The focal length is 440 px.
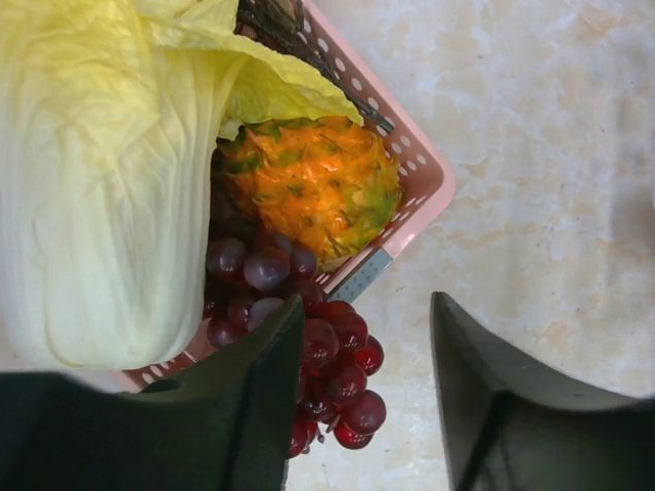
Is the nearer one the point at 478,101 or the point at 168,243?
the point at 168,243

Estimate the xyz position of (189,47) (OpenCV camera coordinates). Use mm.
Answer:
(-49, -71, 162)

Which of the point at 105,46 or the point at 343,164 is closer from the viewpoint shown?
the point at 105,46

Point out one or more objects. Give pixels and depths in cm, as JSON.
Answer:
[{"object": "pink basket", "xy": [427, 180], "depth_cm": 27.3}, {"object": "dark red grapes", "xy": [344, 353], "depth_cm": 19.6}]

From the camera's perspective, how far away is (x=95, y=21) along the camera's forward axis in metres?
0.14

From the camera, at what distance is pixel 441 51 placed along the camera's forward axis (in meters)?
0.35

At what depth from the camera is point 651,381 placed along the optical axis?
368mm

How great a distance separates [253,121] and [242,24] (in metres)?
0.06

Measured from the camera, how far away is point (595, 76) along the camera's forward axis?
37.0cm

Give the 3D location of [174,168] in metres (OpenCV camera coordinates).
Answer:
(-0.055, -0.028, 0.165)

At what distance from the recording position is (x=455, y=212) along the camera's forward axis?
345 millimetres

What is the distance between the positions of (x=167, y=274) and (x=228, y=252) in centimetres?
3.9

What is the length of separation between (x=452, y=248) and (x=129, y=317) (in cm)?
24.6

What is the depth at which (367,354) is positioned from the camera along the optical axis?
20.1 cm

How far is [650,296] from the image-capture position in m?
0.37

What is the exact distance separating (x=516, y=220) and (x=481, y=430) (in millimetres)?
308

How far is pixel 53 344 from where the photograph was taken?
0.17 metres

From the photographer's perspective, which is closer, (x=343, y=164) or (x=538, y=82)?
(x=343, y=164)
